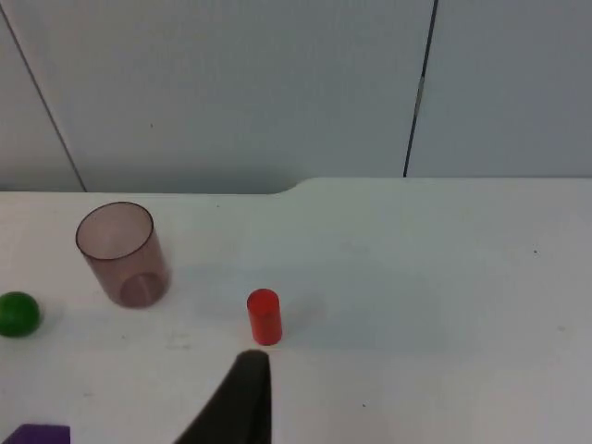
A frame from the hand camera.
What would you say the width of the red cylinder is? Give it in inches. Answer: 1.1
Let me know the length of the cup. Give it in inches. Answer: 4.3
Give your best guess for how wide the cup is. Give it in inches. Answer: 2.6
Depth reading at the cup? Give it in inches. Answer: 22.0
